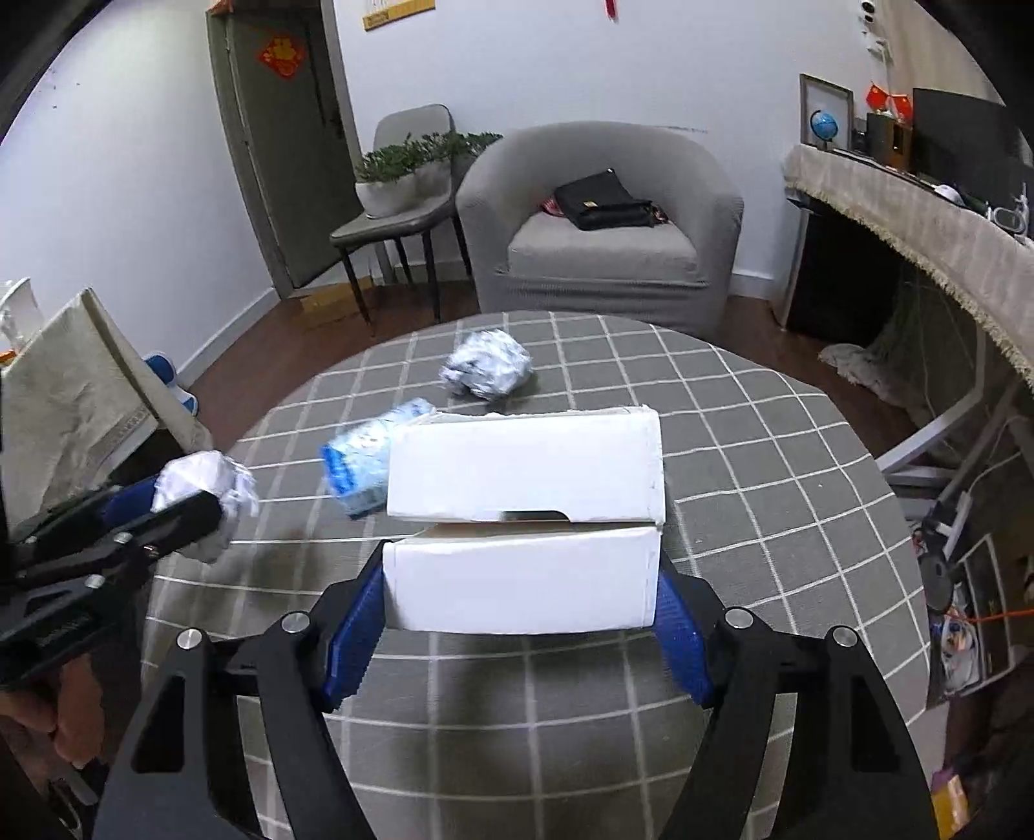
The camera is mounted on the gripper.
Quick one: the white cardboard box seen at (580, 464) wider than 1 cm?
yes

Moving the blue packet seen at (357, 456) toward the white cardboard box seen at (580, 464): is that a move to the left or to the right in this view?
right

To get to the white cardboard box seen at (580, 464), which way along the depth axis does the blue packet seen at (357, 456) move, closer to the camera or farther from it?
closer

